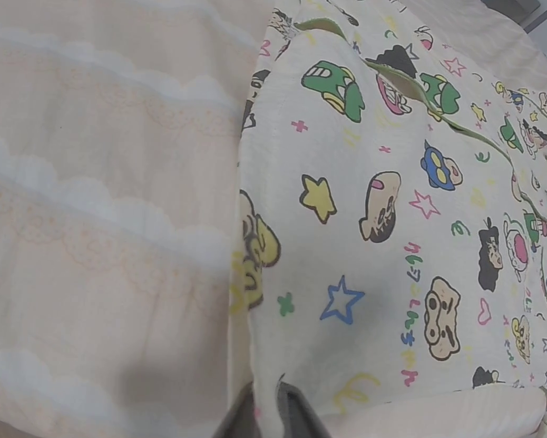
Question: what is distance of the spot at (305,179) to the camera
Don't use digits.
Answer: twelve centimetres

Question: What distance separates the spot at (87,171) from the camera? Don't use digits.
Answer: eleven centimetres

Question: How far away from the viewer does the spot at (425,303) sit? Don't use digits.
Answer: fourteen centimetres

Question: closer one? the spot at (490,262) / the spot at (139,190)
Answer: the spot at (139,190)

